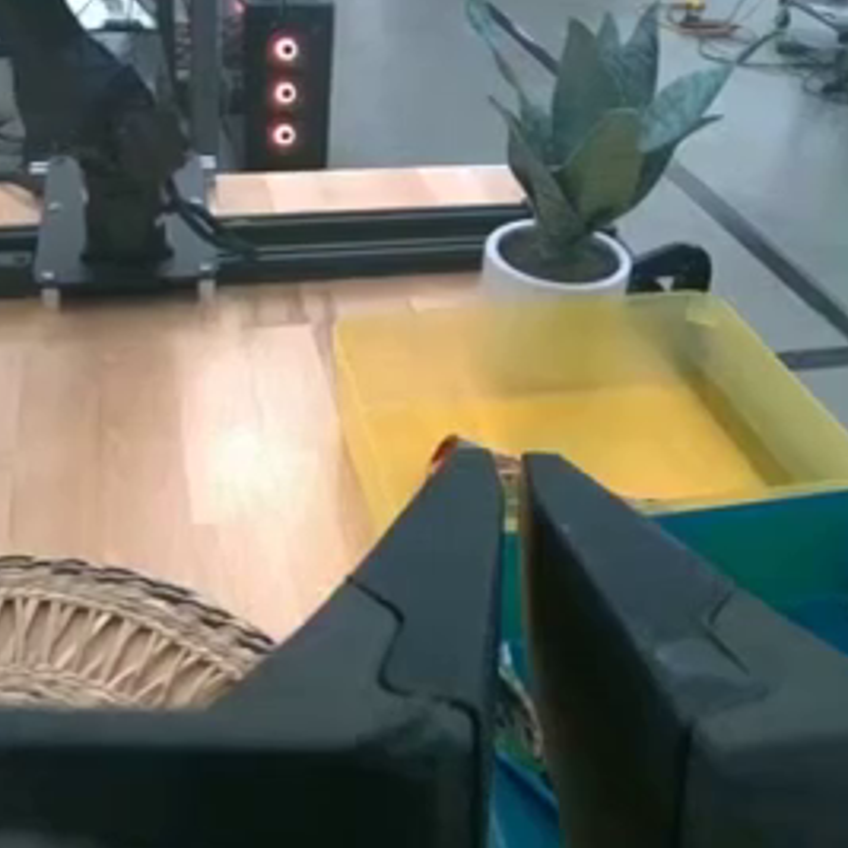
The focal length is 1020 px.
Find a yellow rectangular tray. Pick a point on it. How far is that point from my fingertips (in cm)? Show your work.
Where the fingertips would meet: at (501, 500), depth ≈ 10.9 cm
Yellow rectangular tray: at (643, 385), depth ≈ 67.9 cm
Forward = object depth − fingertip depth = 67.9 − 10.9 = 57.0 cm
Right of the fingertips ≈ 15.0 cm
Down from the fingertips ≈ 2.1 cm
Straight-line distance = √(forward² + right² + down²) = √(57.0² + 15.0² + 2.1²) = 59.0 cm
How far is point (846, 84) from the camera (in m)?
4.037
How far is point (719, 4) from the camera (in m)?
4.872
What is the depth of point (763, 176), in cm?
327.3
